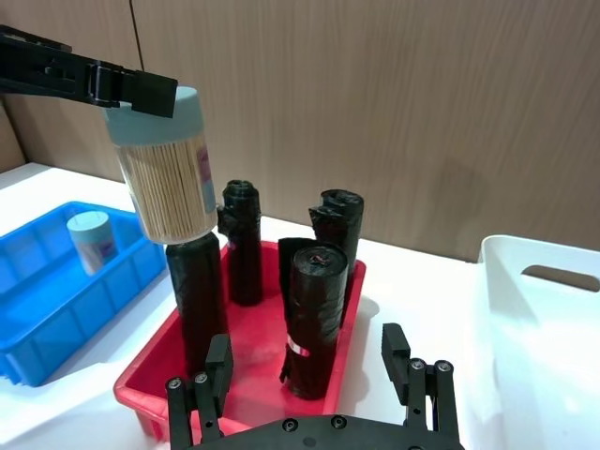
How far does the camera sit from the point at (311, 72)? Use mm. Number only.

518

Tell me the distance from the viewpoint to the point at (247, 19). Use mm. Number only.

516

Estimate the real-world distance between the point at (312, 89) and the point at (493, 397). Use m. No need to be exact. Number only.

0.43

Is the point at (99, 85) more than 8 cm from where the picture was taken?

Yes

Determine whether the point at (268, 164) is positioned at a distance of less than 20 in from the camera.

No

